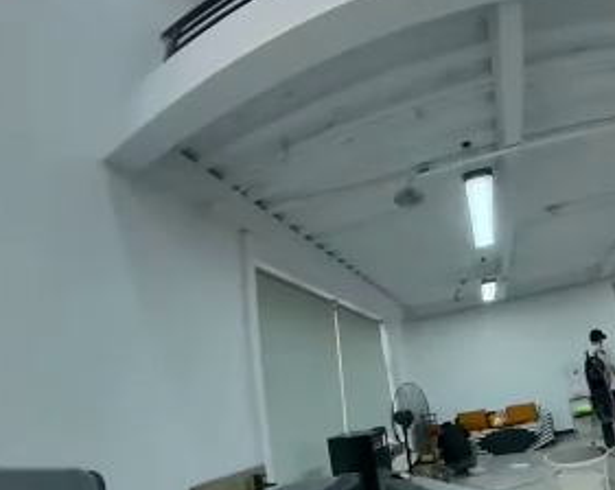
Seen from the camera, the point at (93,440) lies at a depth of 3.9 feet.
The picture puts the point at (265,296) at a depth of 9.5 feet.
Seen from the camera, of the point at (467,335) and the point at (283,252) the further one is the point at (467,335).
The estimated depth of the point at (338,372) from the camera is 11.7 feet.
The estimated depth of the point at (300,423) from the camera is 8.9 feet.
